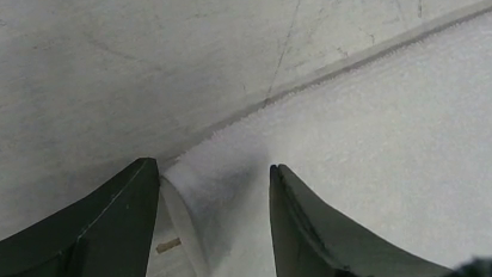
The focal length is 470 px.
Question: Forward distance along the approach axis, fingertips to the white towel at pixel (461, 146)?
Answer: Around 0.042 meters forward.

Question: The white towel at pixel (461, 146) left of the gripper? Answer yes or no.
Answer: no

